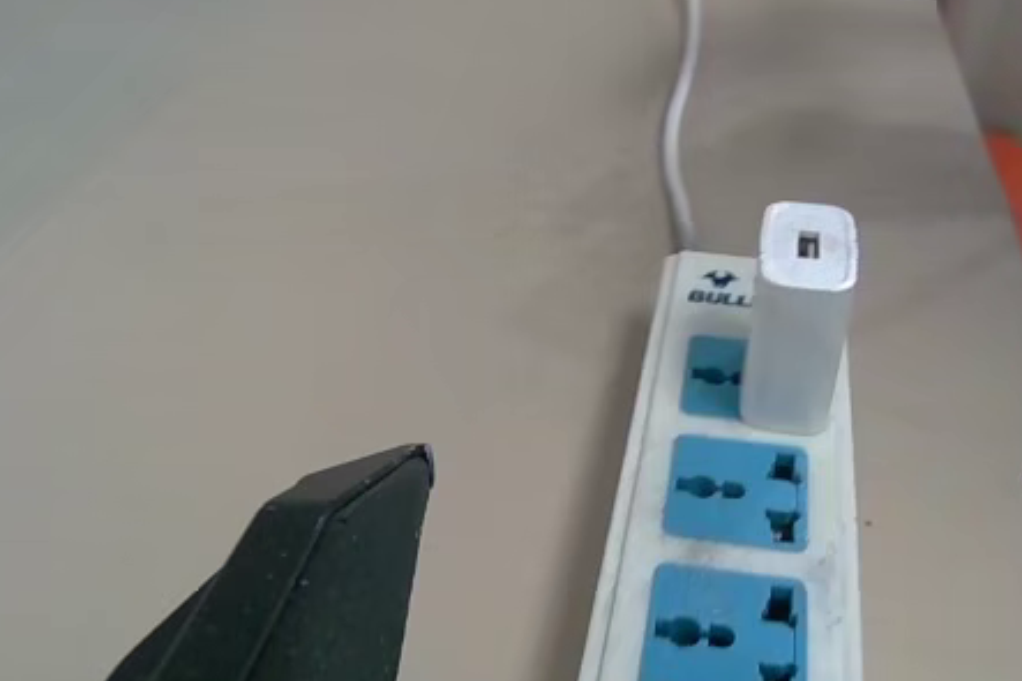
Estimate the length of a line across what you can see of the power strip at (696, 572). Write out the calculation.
Physical size: about 5.6 cm
Edges: (603, 566), (858, 583)
Apparent size = sqrt((858 - 603)^2 + (583 - 566)^2) = 256 px
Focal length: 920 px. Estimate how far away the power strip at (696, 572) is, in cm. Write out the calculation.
Depth = focal length * physical size / apparent size = 920 * 5.6 / 256 = 20.1 cm
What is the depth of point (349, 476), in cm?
8.9
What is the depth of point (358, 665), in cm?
7.9
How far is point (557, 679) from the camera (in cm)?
21.5
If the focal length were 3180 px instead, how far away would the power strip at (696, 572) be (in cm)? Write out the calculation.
Depth = focal length * physical size / apparent size = 3180 * 5.6 / 256 = 69.6 cm
